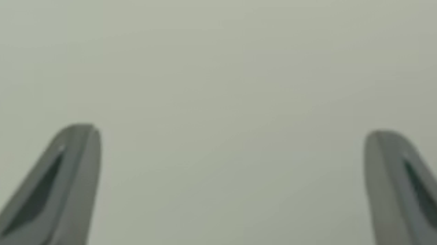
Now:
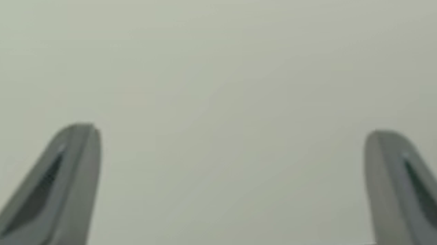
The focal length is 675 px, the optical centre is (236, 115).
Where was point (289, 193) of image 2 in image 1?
[287, 208]
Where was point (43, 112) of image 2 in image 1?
[53, 113]
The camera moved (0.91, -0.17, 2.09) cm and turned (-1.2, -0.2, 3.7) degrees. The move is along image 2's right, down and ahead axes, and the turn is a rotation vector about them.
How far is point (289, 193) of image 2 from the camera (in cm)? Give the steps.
Match in image 1: (287, 208)
Lens distortion: small
Corrected for the turn = (287, 208) rotated by (1.2, 0.2, -3.7) degrees = (295, 190)
Shift in x = 295 − 289 = 6 px, too small to triangulate
Depth ≈ 77.6 cm
